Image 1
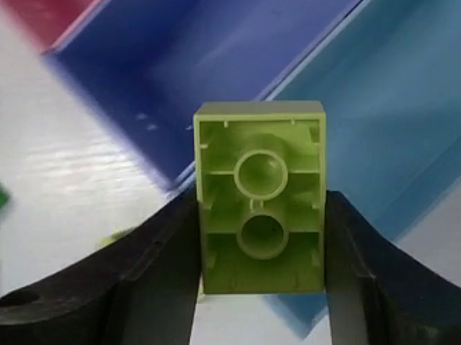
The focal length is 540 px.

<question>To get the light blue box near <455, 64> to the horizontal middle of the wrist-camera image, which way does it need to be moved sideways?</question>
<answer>left</answer>
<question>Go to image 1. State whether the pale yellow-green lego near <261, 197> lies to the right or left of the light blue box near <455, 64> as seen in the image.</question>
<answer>left</answer>
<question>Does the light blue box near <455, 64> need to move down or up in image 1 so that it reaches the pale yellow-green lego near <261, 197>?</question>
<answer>down</answer>
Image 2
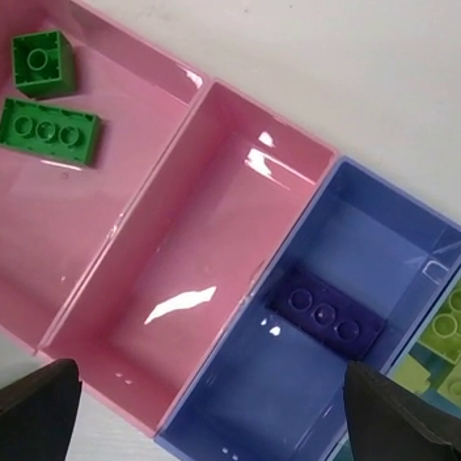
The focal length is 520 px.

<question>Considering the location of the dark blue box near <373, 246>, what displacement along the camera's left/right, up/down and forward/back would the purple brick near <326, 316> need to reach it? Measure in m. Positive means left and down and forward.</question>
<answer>[-0.029, -0.042, 0.004]</answer>
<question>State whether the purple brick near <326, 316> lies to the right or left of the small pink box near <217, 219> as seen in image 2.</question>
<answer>right</answer>
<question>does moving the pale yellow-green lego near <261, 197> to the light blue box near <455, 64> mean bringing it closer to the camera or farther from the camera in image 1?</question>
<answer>farther</answer>
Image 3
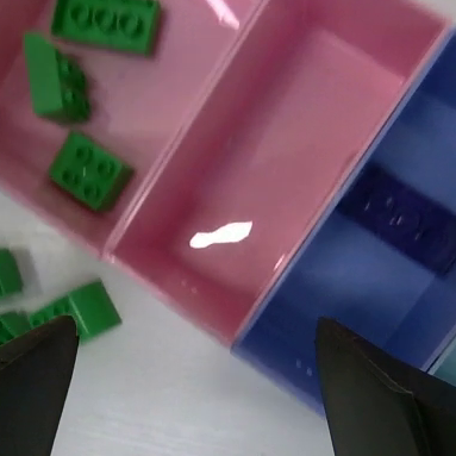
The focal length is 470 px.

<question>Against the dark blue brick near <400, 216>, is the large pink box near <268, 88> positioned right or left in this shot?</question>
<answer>left</answer>
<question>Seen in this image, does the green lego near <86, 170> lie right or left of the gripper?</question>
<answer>left</answer>
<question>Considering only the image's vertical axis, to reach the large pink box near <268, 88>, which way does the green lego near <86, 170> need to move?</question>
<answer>up</answer>
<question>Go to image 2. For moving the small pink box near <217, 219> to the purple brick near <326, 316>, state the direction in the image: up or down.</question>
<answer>down</answer>
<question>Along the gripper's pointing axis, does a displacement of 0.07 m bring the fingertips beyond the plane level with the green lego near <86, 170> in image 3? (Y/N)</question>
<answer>N</answer>
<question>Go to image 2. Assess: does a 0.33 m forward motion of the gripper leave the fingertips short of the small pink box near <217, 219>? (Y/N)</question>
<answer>N</answer>
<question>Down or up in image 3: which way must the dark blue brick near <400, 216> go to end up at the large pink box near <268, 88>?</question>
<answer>up</answer>
